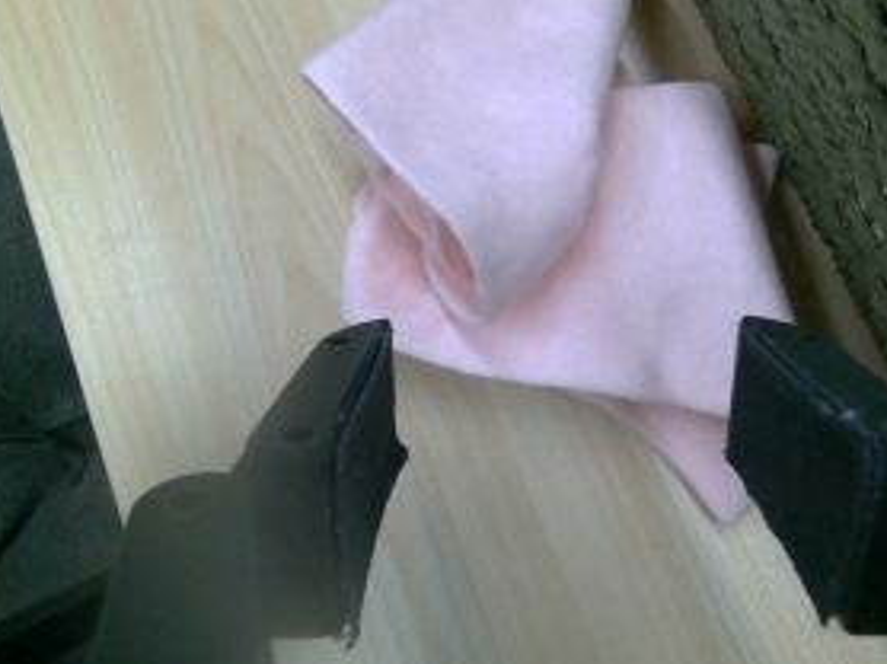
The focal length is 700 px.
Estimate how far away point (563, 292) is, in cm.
17.0
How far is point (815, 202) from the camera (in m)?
0.169
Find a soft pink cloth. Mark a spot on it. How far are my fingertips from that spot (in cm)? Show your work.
Where the fingertips would meet: pixel (557, 368), depth ~ 11.2 cm
Soft pink cloth: pixel (556, 256), depth ~ 16.5 cm
Forward = object depth - fingertip depth = 16.5 - 11.2 = 5.3 cm
Right of the fingertips ~ 0.4 cm
Down from the fingertips ~ -2.3 cm
Total distance = sqrt(forward**2 + right**2 + down**2) = sqrt(5.3**2 + 0.4**2 + (-2.3)**2) = 5.8 cm
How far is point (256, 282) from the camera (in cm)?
19.7
